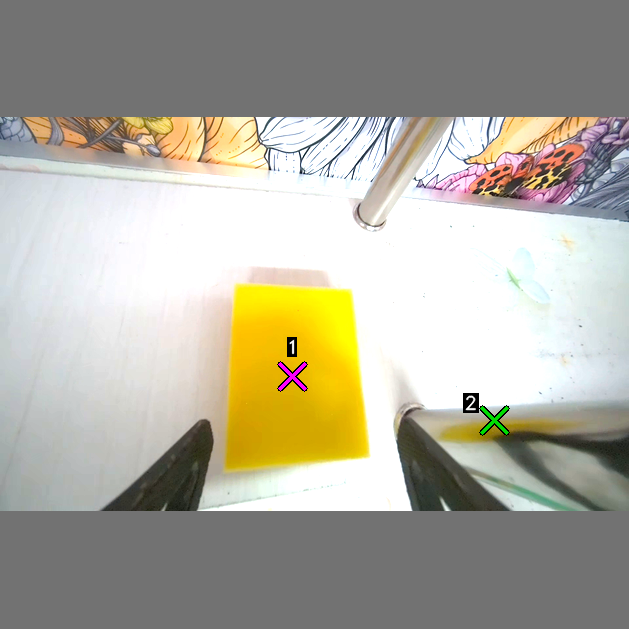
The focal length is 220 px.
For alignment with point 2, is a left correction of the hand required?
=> No
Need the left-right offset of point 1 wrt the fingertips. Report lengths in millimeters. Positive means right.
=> -6
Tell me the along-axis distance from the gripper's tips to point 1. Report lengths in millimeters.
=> 26
